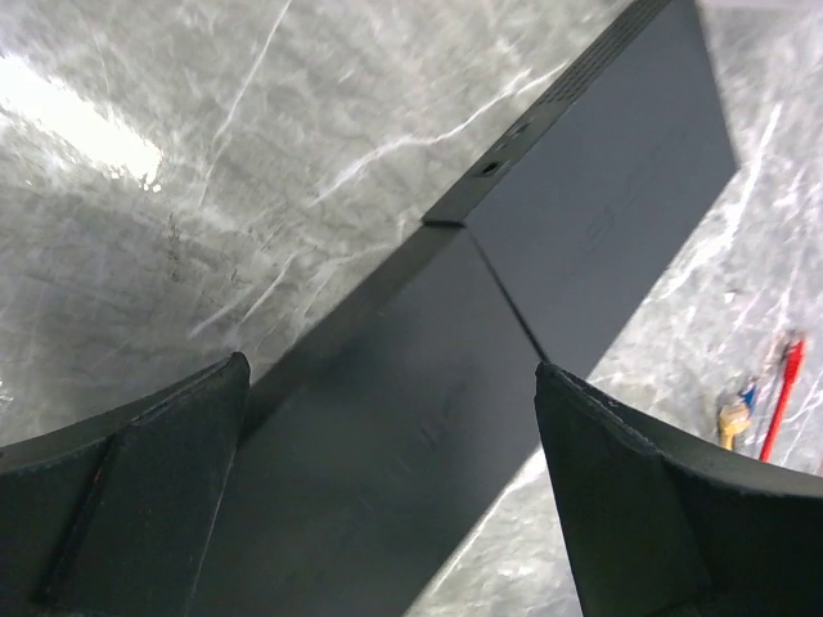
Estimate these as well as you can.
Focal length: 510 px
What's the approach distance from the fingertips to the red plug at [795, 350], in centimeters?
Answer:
Roughly 14.6cm ahead of the tips.
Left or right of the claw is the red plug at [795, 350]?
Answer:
Confirmed: right.
